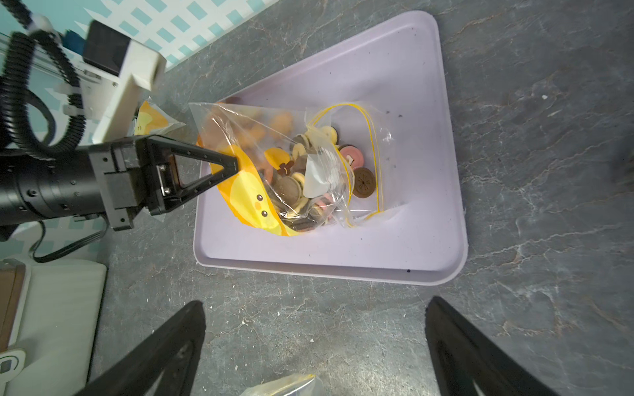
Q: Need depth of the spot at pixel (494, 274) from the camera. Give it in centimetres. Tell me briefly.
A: It's roughly 18.7 cm from the lens.
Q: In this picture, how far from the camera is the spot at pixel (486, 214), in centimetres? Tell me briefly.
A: Its depth is about 19.6 cm.
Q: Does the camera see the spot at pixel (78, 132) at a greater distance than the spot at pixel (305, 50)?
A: No
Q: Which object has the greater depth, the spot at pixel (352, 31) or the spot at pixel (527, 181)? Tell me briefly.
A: The spot at pixel (352, 31), I'd say.
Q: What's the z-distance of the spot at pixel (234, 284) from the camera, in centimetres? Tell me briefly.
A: Maybe 33.3 cm.
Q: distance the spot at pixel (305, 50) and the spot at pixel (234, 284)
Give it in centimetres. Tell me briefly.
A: It's about 34.8 cm.
